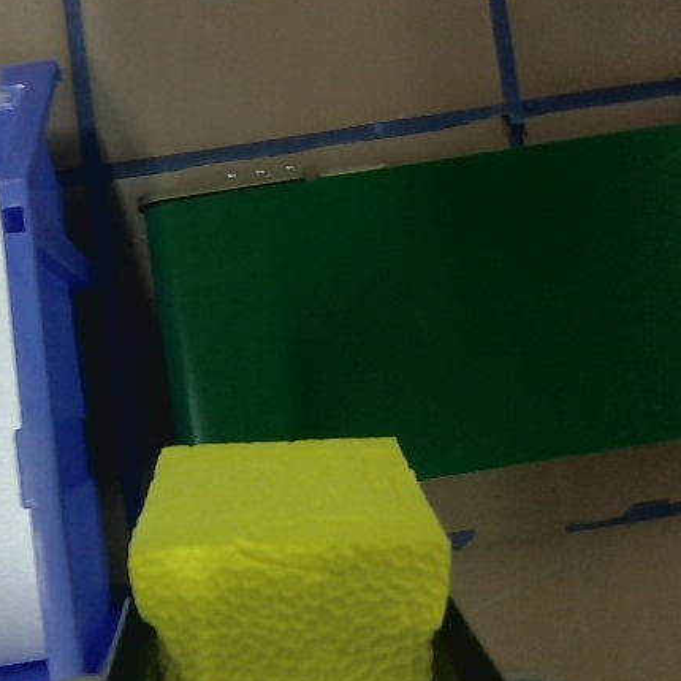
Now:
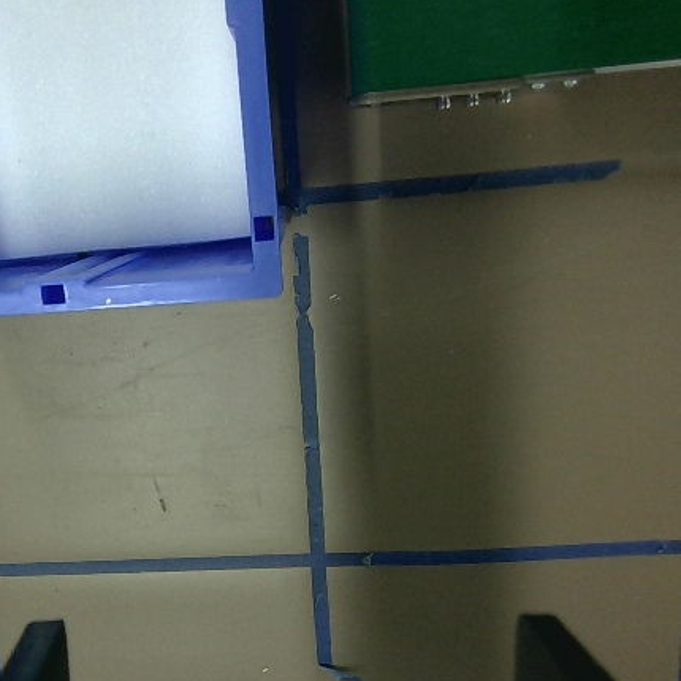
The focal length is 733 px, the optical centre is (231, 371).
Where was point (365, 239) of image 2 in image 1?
hidden
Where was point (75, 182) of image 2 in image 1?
out of view
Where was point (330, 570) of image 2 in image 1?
out of view
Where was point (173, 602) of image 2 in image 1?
out of view
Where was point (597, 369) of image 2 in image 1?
out of view
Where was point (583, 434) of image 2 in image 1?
out of view
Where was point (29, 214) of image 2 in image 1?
out of view
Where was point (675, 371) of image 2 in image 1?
out of view
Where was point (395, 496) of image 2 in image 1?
out of view
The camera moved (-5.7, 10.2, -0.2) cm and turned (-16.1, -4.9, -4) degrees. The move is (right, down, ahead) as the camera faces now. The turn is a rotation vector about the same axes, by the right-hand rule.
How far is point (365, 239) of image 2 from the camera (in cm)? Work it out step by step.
Same point in image 1: hidden, so can't triangulate
Estimated depth ≈ 40.5 cm
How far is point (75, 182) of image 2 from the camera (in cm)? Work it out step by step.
Same point in image 1: out of view, so can't triangulate
Estimated depth ≈ 40.3 cm
